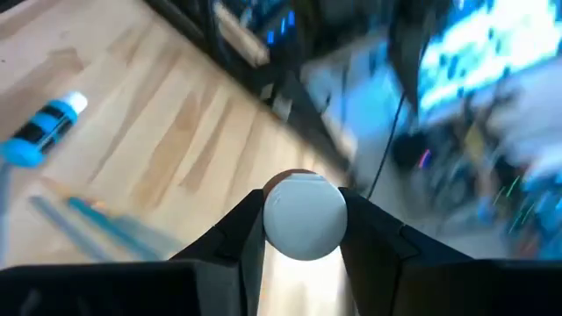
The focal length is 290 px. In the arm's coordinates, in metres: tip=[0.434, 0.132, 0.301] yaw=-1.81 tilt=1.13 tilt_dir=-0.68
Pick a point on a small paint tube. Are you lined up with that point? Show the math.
Small paint tube: pixel (304, 216)
Where the gripper would land if it went straight down: (95, 295)
Offset right in the picture ≈ -0.011 m, ignoring height (the point only appears right of the landing spot because of the viewpoint)
Offset up in the picture ≈ -0.010 m, ignoring height (the point only appears above the landing spot because of the viewpoint)
Picture right, in the arm's axes = (cos(yaw), sin(yaw)) = (cos(-1.81), sin(-1.81)) = (-0.237, -0.972)
Picture up, in the arm's axes = (-sin(yaw), cos(yaw)) = (0.972, -0.237)
Move = offset right · picture right + offset up · picture up = -0.011 · (-0.237, -0.972) + (-0.010) · (0.972, -0.237) = (-0.007, 0.013) m
Target = tip + move = (0.434, 0.132) + (-0.007, 0.013) = (0.427, 0.145) m
Length of the move = √((-0.007)² + 0.013²) = 0.015 m
Lined up (within 0.02 m)? 0.015 < 0.02, so yes
